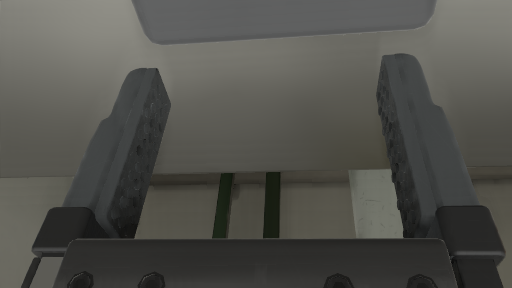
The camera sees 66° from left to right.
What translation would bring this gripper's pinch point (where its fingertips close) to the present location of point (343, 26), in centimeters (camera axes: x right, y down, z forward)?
(4.8, -4.9, 10.6)

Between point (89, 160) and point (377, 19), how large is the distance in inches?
7.36

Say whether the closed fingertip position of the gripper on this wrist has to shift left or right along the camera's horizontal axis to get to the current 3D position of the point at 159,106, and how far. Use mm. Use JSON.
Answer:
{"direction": "left", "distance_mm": 34}

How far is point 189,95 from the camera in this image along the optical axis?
1.234 ft

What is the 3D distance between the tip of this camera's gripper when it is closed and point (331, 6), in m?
0.12

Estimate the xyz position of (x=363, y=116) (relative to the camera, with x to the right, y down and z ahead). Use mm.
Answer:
(104, -27, 385)

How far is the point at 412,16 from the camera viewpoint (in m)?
0.23

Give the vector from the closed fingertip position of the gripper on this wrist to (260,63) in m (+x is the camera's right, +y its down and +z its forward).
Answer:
(0.000, -0.049, 0.214)

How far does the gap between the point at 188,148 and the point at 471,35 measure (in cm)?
28.8

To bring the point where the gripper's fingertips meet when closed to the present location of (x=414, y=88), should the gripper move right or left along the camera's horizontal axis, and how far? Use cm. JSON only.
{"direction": "right", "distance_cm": 3.8}

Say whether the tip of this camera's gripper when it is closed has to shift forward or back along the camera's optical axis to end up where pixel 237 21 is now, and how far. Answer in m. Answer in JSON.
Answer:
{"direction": "forward", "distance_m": 0.107}

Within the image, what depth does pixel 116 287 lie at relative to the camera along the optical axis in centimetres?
6.8

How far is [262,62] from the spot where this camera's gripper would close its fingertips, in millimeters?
219

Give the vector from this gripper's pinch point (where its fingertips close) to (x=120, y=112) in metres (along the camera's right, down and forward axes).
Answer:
(-0.043, 0.011, -0.016)

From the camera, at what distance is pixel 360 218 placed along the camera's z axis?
2.417 feet

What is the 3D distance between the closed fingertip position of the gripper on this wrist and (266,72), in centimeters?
22.5

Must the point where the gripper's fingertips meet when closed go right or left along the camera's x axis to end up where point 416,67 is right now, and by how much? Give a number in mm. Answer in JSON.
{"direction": "right", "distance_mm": 41}

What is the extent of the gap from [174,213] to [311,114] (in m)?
1.47

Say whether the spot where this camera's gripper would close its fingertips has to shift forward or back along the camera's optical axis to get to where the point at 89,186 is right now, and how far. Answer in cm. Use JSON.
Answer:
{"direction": "back", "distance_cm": 3.3}

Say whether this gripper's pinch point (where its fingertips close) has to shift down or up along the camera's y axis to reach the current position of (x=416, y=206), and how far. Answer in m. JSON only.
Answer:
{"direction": "down", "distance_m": 0.034}
